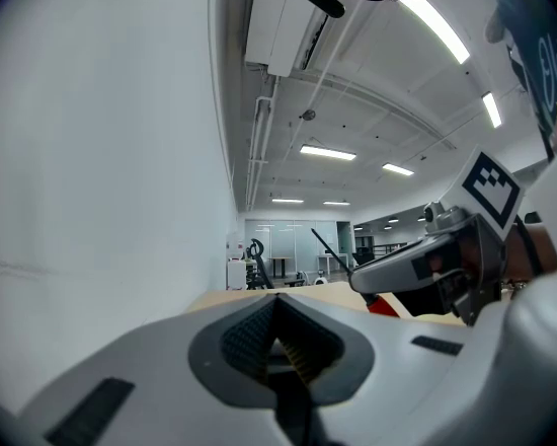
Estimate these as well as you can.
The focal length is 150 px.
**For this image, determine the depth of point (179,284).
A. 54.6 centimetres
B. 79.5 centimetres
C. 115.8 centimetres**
A

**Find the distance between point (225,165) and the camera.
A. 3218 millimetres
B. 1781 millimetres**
B

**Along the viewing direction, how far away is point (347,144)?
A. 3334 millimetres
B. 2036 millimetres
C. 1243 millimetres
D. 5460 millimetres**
A

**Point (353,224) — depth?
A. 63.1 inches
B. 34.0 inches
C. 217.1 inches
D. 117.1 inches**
C

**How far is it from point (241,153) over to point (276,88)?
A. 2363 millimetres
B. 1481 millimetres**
A

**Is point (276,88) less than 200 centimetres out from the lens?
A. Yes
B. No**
A

